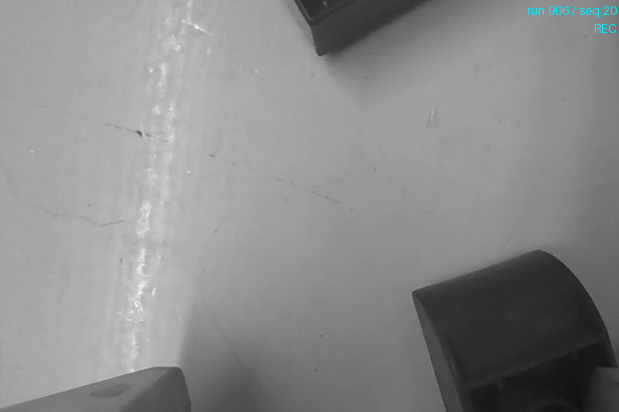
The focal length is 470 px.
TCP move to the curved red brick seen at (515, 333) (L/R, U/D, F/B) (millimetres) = right: 25 / up: 12 / forward: 3
